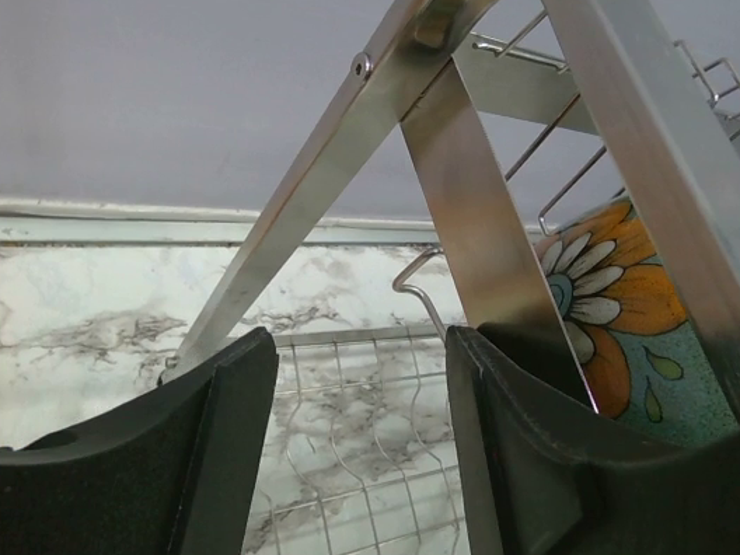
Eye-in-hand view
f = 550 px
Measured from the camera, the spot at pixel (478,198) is 14.2 cm away.
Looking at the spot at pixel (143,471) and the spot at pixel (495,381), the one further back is the spot at pixel (495,381).
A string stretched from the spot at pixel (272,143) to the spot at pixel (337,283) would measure 15.5 cm.
